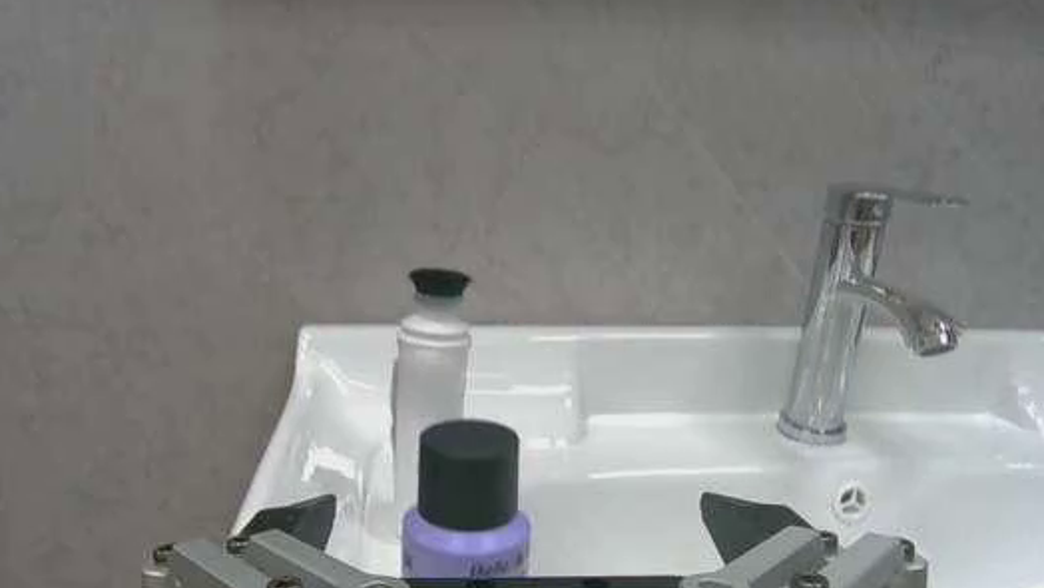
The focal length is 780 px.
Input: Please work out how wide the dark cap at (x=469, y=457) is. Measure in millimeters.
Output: About 32 mm across.
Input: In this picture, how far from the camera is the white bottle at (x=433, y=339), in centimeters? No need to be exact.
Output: Its depth is about 39 cm.
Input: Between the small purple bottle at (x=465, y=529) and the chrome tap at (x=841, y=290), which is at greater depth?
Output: The chrome tap lies farther out.
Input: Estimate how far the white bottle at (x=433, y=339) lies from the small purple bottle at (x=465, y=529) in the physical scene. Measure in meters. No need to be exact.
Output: My estimate is 0.16 m.
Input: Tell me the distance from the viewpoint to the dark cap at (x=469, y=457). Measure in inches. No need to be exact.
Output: It's about 10 in away.
